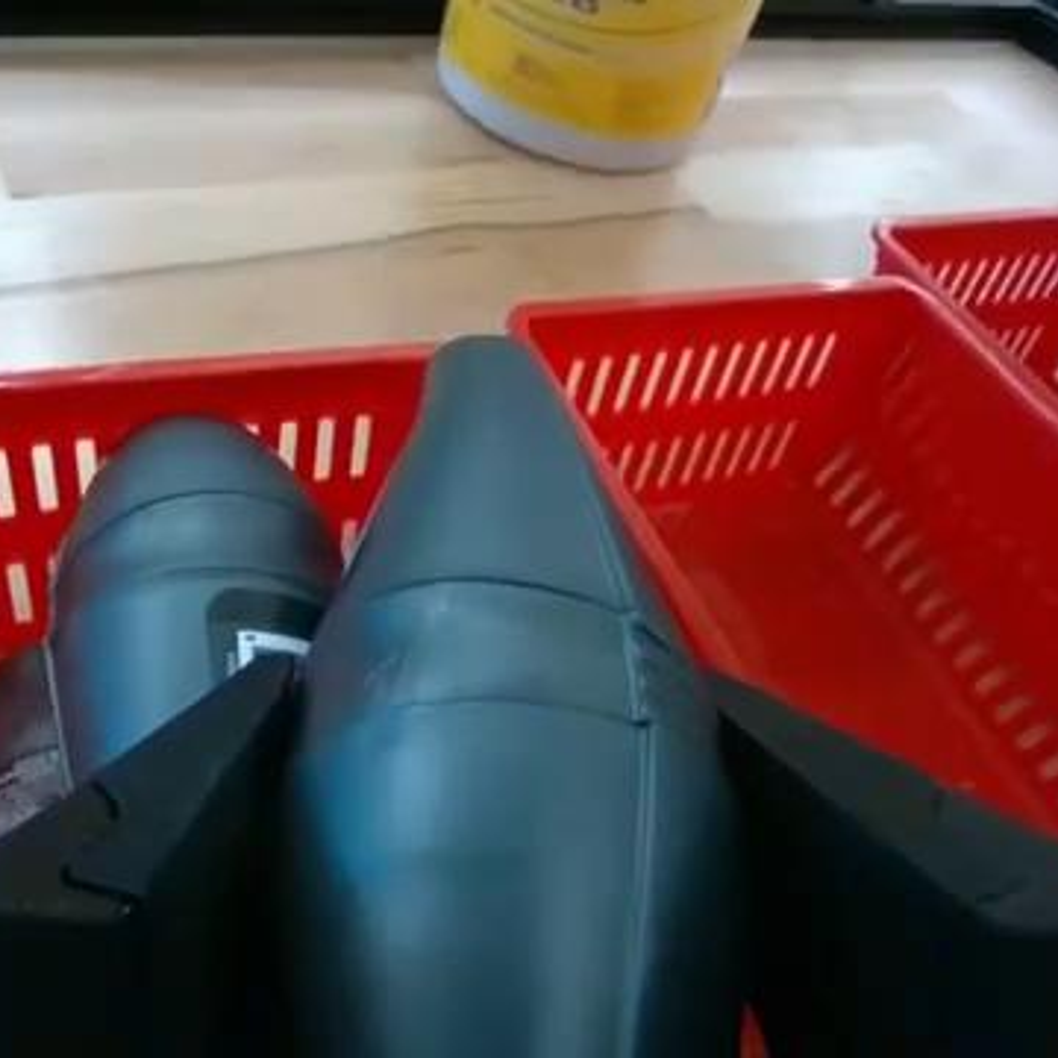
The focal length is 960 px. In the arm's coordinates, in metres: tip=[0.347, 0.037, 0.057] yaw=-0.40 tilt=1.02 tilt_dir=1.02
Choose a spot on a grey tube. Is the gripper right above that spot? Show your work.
Grey tube: at (495, 677)
Going straight down, the gripper lands at: (483, 705)
Error right in the picture ≈ -0.008 m
Error up in the picture ≈ -0.012 m, after correcting for the viewing angle (in raw pixels, the point is above the landing spot)
Picture right, in the arm's axes = (cos(yaw), sin(yaw)) = (cos(-0.40), sin(-0.40)) = (0.921, -0.389)
Picture up, in the arm's axes = (-sin(yaw), cos(yaw)) = (0.389, 0.921)
Move = error right · picture right + error up · picture up = -0.008 · (0.921, -0.389) + (-0.012) · (0.389, 0.921) = (-0.012, -0.008) m
Goal = tip + move = (0.347, 0.037) + (-0.012, -0.008) = (0.335, 0.029) m
Distance to move = √((-0.012)² + (-0.008)²) = 0.014 m
Lined up (within 0.02 m)? 0.014 < 0.02, so yes
